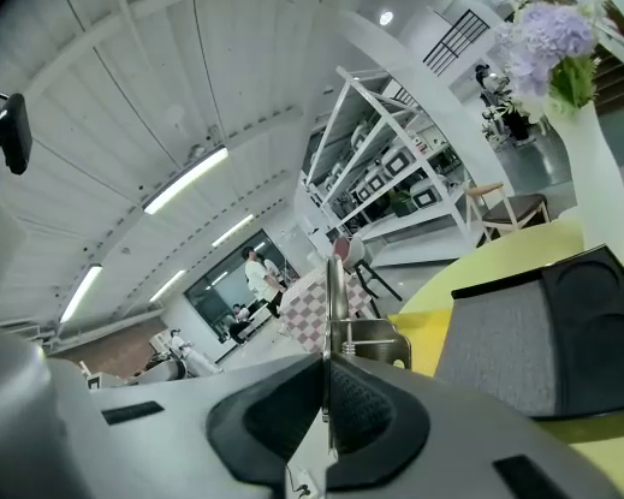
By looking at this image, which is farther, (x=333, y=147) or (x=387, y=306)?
(x=333, y=147)

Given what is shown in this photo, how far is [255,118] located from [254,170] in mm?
1378

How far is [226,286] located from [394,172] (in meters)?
5.19

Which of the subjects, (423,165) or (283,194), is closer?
(423,165)

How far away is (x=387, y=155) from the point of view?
1.65 metres

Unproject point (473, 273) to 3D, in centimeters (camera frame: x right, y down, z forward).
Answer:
(41.8, 5.5, 37.1)

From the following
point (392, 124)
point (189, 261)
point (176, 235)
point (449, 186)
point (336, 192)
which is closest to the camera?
point (392, 124)

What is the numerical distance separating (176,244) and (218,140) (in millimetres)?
2783

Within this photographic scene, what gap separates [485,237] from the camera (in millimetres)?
1322

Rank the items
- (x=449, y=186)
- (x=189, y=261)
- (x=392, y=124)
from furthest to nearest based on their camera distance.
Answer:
(x=189, y=261)
(x=449, y=186)
(x=392, y=124)

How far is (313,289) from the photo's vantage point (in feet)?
4.93

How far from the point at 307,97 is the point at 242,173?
1.90 m

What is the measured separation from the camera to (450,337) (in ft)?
0.69

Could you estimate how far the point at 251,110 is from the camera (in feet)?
7.33

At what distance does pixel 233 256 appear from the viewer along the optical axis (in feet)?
17.30

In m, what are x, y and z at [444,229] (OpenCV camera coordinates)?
(1.767, -0.308, 2.103)

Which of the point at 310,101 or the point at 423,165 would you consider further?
the point at 310,101

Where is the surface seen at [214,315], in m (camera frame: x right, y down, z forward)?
(-2.981, 1.945, 4.994)

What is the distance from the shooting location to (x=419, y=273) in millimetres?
2016

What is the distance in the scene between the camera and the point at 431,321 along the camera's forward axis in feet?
1.05

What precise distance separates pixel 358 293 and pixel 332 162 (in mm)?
2337

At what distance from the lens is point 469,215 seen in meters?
1.24

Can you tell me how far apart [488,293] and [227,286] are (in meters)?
5.77
